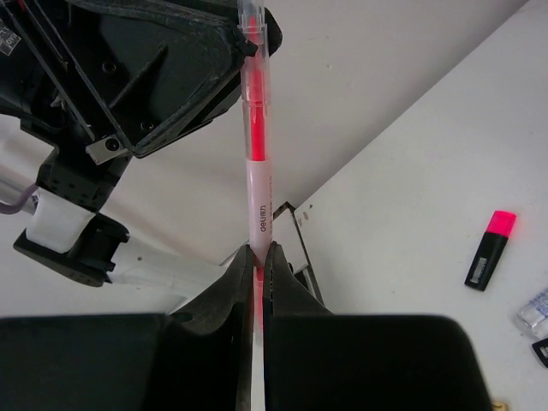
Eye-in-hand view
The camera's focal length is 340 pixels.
1. Is the surface at (30, 270) more in the foreground than the surface at (407, 357)?
Nope.
2. Is the surface at (270, 222) more in the foreground than the surface at (204, 154)?
Yep.
3. Is the surface at (27, 21) more in the foreground than the surface at (304, 19)?
Yep.
4. depth from camera for the surface at (474, 324)
38.9 cm.
5. The surface at (27, 21) to the surface at (270, 222), how far?
14.5 cm.
6. How far do you reckon the surface at (30, 270) is from the surface at (474, 324)?
94.4 cm.
7. what's the real distance the surface at (304, 19) to the surface at (407, 357)
67.2 cm.
